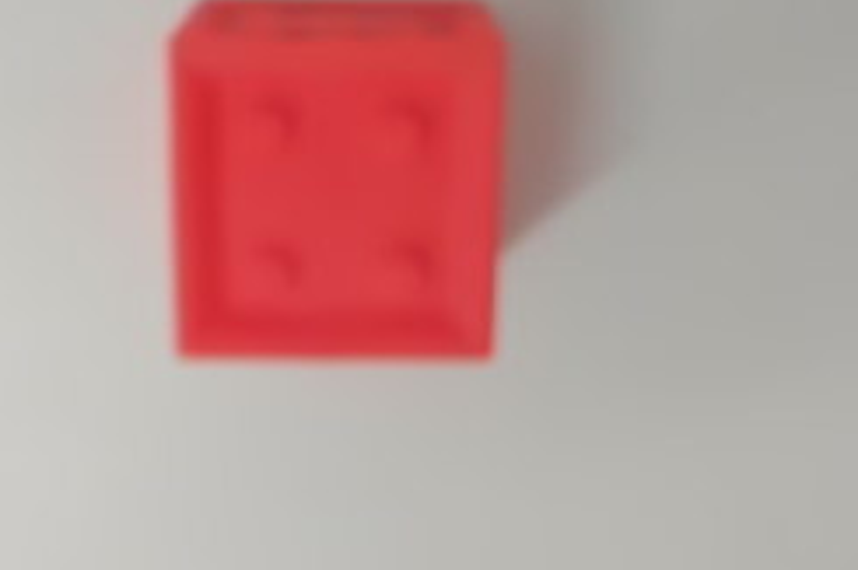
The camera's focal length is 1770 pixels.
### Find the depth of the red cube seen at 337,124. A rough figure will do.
28 cm

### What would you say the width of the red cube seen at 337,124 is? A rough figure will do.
5 cm

